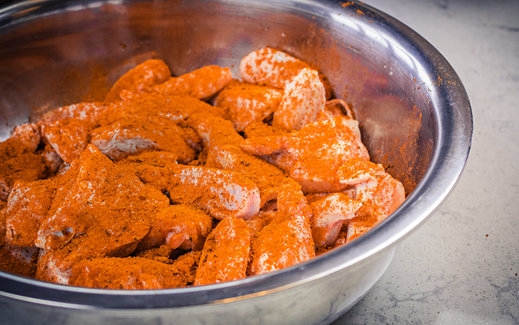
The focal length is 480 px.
> What's the camera depth reading for the chicken wing piece at (97, 212)?
34.0 cm.
